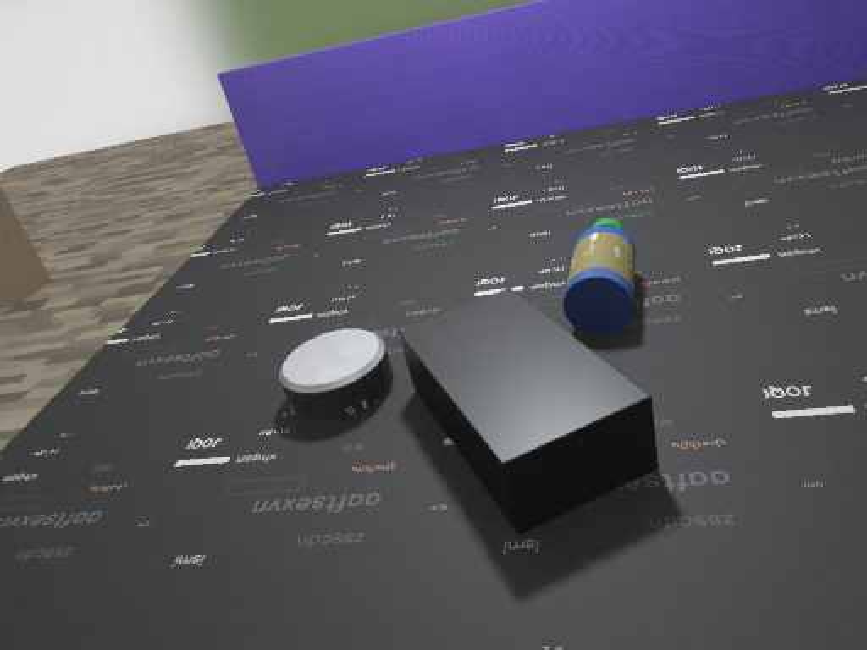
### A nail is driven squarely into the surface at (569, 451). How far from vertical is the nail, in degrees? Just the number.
90

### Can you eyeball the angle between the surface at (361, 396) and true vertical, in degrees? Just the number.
1

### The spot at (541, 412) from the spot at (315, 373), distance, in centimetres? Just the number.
20.0

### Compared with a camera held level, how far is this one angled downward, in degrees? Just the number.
29

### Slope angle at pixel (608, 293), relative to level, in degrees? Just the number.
90

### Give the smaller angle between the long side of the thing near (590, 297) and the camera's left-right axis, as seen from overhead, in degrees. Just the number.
75

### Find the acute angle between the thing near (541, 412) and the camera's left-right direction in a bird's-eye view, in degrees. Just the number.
69

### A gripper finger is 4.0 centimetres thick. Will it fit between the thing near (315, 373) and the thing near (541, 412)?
Nope

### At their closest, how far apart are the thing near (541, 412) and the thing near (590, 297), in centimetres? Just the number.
3.4

